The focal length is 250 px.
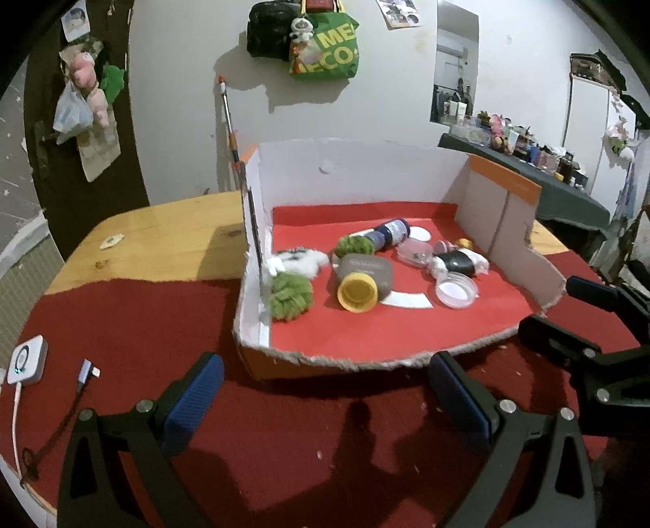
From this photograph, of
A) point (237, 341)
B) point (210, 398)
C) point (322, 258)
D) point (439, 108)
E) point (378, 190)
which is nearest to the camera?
point (210, 398)

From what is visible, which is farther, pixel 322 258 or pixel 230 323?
pixel 322 258

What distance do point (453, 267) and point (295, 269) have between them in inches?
5.86

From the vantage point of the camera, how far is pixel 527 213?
0.185 metres

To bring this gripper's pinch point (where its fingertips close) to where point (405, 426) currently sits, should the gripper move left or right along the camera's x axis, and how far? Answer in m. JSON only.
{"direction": "right", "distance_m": 0.048}

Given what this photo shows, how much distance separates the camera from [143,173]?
1.103 m

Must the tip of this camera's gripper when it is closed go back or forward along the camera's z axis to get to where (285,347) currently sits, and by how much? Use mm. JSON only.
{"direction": "forward", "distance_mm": 34}

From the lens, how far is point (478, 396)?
66mm

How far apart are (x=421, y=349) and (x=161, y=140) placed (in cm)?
154.3

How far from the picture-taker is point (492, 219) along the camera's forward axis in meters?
0.241

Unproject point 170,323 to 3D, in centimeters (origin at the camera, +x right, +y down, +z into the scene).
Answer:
(-12.9, 3.4, 17.7)

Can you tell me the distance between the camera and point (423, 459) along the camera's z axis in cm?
10.6

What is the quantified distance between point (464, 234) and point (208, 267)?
311mm

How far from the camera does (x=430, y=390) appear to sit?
5.53 inches

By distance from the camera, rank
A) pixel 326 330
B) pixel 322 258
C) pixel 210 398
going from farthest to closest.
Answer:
pixel 322 258
pixel 326 330
pixel 210 398

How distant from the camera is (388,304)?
19.6 cm

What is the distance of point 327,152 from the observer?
0.261 metres

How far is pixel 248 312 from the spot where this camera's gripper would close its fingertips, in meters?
0.051

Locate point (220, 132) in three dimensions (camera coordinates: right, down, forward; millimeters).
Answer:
(-546, -784, 1042)

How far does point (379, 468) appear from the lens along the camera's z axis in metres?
0.105

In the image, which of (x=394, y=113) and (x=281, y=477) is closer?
(x=281, y=477)

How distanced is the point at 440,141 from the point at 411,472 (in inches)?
57.93

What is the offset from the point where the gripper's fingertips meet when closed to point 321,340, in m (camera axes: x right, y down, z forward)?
(-0.002, 0.006, 0.039)

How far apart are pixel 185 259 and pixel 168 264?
22 millimetres

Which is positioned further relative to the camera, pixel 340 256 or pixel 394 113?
pixel 394 113

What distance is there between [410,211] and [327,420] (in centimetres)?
27.3

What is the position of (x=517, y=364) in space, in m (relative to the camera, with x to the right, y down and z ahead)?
(0.154, 0.065, 0.145)
